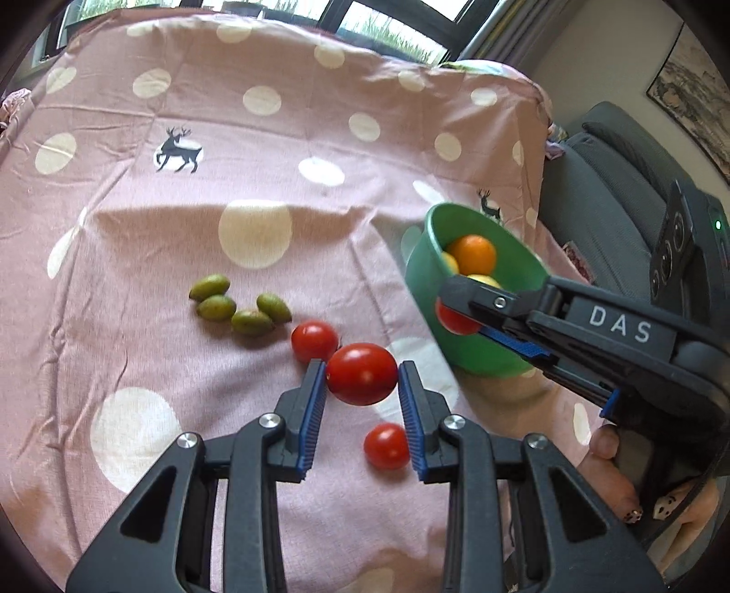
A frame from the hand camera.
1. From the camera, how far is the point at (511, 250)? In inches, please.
12.9
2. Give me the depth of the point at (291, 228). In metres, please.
0.242
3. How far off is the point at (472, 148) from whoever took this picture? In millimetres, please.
542
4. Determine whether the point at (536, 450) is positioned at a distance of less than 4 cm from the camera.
No.
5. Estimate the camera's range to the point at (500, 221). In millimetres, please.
566
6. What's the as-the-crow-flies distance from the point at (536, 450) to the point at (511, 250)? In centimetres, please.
32.0
